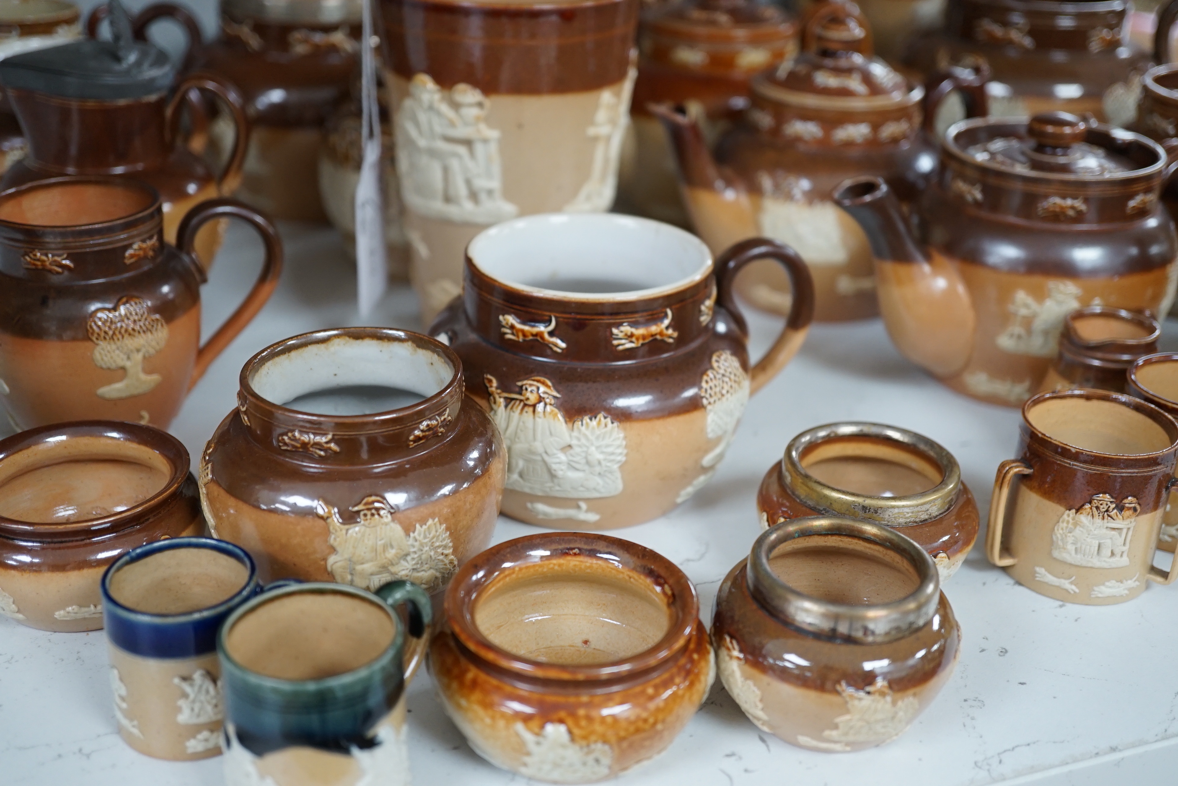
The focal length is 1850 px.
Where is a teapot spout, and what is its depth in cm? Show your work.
Position in the image: (912, 283)
Edges: (855, 179), (959, 373)
Apparent size = sqrt((959 - 855)**2 + (373 - 179)**2) = 220 px
True size ~ 7.9 cm
Distance = focal length * true size / apparent size = 1850 * 7.9 / 220 = 66.4 cm
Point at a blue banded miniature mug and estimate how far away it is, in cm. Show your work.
Position in the image: (171, 641)
Edges: (159, 757), (183, 537)
Apparent size = sqrt((183 - 159)**2 + (757 - 537)**2) = 221 px
True size ~ 5.9 cm
Distance = focal length * true size / apparent size = 1850 * 5.9 / 221 = 49.4 cm
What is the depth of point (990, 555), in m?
0.578
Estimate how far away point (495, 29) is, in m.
0.623
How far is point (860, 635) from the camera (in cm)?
48.8
